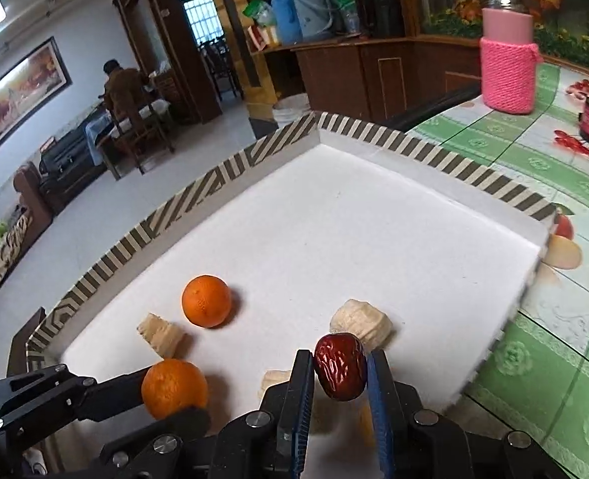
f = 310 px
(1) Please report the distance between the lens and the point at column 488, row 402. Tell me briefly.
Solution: Depth: 10.7 centimeters.
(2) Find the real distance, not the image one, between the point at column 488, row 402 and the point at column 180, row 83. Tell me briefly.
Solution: It comes to 378.9 centimeters.
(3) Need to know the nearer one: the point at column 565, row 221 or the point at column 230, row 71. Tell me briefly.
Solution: The point at column 565, row 221, it seems.
